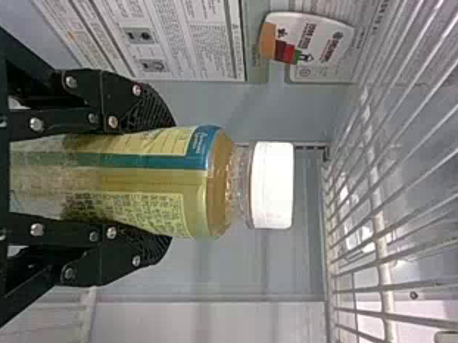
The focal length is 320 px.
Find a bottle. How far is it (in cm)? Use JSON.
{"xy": [171, 181], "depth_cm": 13.6}
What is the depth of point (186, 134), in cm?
14.5
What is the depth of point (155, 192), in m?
0.138
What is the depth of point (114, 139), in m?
0.145
